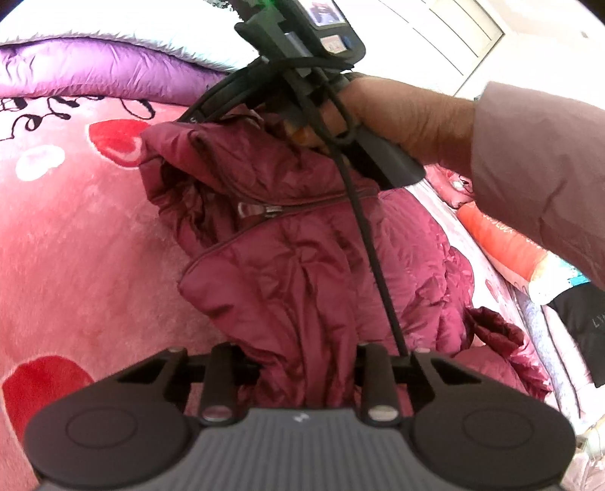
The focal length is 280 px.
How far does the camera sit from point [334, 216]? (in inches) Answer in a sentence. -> Looking through the camera, point [334, 216] is about 5.4in away.
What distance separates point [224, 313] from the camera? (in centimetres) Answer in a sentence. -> From the viewpoint of this photo, point [224, 313] is 10.5cm away.
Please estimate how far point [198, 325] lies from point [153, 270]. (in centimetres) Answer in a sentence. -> The distance of point [198, 325] from point [153, 270] is about 4.7cm.
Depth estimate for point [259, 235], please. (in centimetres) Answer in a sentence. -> Point [259, 235] sits 12.0cm from the camera.
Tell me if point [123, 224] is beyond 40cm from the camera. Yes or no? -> No.
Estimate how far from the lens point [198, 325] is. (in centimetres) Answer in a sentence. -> The distance between the lens and point [198, 325] is 16.2cm.
